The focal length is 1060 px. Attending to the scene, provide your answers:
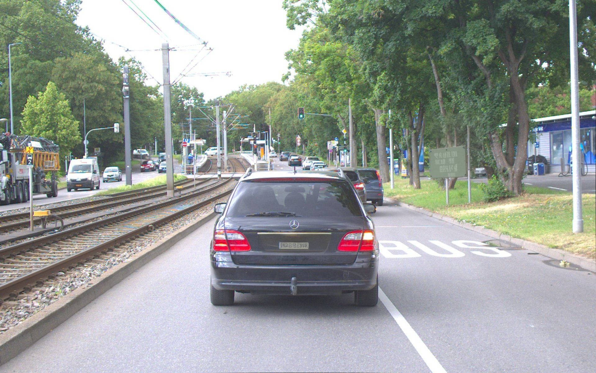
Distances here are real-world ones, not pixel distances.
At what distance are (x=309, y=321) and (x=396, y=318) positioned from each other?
37.2 inches

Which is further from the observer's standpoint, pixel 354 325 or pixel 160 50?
pixel 160 50

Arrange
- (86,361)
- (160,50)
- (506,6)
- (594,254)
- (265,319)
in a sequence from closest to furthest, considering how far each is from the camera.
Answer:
1. (86,361)
2. (265,319)
3. (594,254)
4. (506,6)
5. (160,50)

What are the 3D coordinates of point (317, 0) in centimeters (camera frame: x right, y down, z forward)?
(125, -1067, 6292)

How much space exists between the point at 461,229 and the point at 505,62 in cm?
973

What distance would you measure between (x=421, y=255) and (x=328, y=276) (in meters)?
8.39

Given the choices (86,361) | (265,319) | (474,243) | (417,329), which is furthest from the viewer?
(474,243)

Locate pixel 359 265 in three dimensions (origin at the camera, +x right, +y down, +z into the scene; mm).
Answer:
(611, 796, 10257)

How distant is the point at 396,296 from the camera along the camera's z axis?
12638mm

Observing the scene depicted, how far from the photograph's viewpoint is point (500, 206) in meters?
30.6

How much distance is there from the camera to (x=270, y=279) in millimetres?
10175

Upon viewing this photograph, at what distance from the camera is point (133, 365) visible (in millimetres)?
8150

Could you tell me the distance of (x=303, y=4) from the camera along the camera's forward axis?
2595 inches

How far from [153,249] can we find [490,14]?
1868 cm

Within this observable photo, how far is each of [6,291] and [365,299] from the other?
4673 millimetres

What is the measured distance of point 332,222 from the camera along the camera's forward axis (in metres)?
10.3

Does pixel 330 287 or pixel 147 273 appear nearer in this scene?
pixel 330 287

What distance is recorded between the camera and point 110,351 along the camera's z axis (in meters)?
8.80

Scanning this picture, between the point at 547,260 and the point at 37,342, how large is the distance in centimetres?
1059

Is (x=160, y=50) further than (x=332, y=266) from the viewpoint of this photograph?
Yes

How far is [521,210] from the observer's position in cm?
2835

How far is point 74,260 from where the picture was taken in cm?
1726

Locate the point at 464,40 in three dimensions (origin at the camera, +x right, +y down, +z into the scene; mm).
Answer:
(4744, -3960, 29925)
